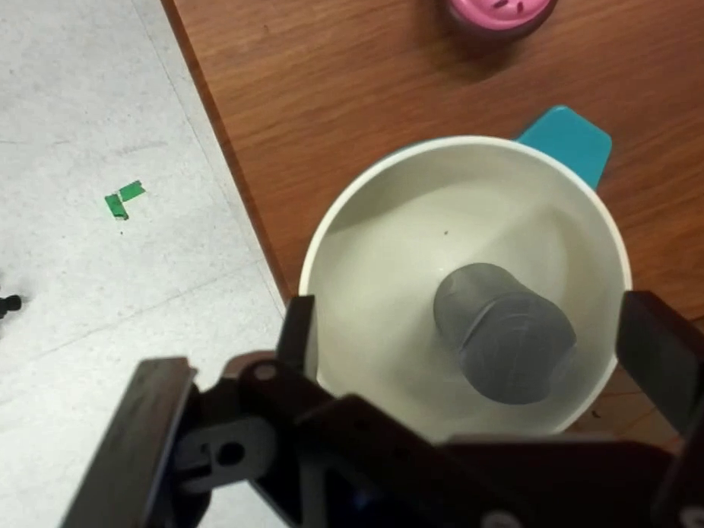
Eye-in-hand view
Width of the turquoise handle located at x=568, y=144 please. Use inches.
0.7 in
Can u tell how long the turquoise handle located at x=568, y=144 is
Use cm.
3.0 cm
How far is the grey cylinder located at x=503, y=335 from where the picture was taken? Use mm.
200 mm
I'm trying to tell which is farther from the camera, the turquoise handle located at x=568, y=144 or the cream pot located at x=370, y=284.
The cream pot
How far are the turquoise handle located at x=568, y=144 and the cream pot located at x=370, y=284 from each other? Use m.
0.105 m
